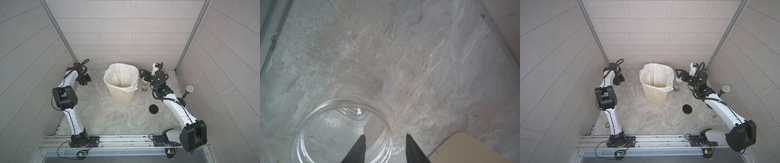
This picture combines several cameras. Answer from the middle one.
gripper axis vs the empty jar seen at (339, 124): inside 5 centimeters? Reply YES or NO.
NO
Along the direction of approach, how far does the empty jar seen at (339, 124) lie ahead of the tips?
0.065 meters along the approach axis.
